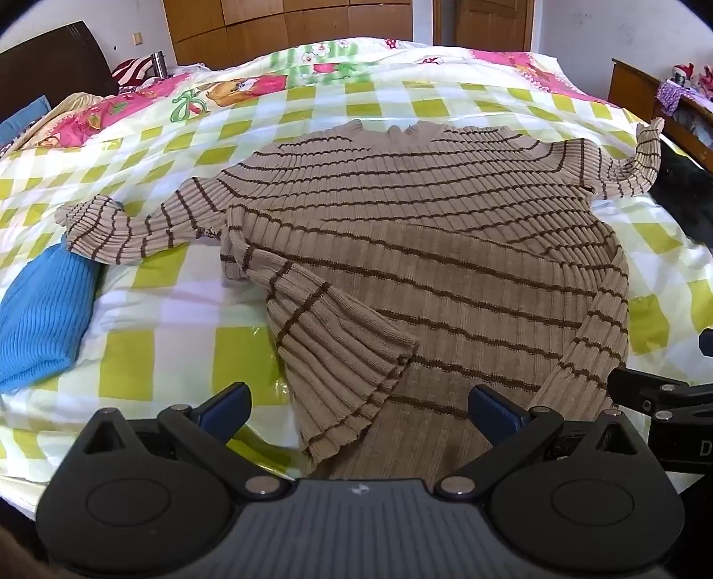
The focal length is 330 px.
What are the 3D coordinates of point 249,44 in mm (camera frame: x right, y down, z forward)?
(-732, -1764, 1590)

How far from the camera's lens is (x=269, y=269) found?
0.703 ft

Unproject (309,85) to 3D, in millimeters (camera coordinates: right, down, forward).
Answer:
(-100, -443, 544)

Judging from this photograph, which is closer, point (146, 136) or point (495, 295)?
point (495, 295)

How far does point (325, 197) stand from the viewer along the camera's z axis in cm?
31.5

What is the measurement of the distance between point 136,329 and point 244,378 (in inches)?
4.48

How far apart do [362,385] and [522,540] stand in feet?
0.491

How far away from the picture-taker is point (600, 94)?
4.695 ft

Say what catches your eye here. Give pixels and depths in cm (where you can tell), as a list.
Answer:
- green-and-white checked cover [178, 311]: 23.8 cm
- blue knit garment [40, 321]

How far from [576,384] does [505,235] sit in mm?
149

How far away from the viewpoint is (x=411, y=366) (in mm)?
195

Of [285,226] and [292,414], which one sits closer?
[292,414]

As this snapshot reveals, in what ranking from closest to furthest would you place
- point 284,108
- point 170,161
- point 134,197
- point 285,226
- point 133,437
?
point 133,437 → point 285,226 → point 134,197 → point 170,161 → point 284,108

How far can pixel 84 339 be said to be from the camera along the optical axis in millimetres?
227

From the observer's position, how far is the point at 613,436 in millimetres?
71

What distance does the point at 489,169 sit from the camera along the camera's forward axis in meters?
0.341

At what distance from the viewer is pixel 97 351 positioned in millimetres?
215

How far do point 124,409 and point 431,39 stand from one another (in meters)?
2.957
